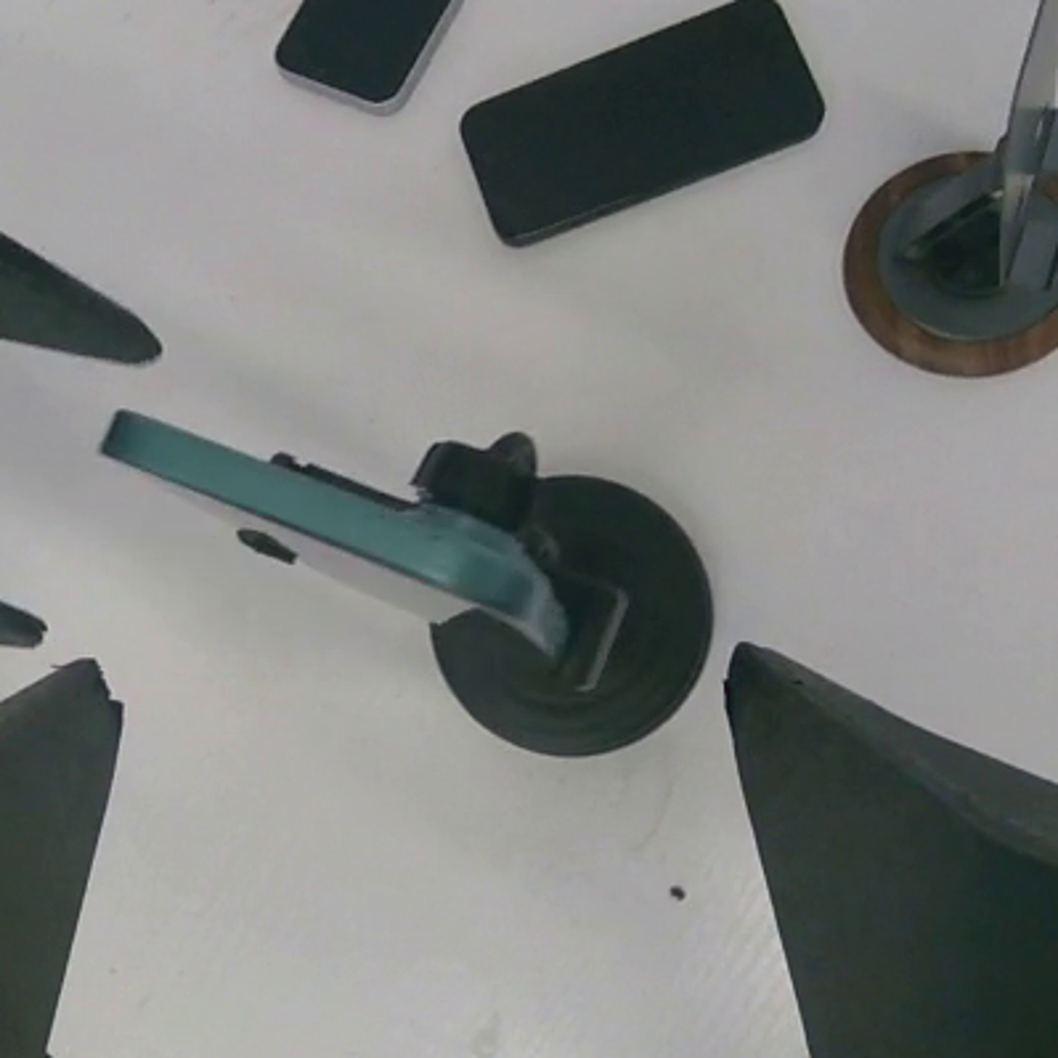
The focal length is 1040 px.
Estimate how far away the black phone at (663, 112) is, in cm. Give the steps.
Actual size ≈ 14.5 cm
Endpoints: (478, 185), (801, 58)
Size in the image = √((801 − 478)² + (185 − 58)²) = 347 px
Distance from the camera = focal length × actual size / size in the image = 1040 × 14.5 / 347 = 43.5 cm
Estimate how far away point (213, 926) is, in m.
0.432
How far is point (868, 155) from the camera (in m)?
0.427
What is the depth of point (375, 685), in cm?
43.5
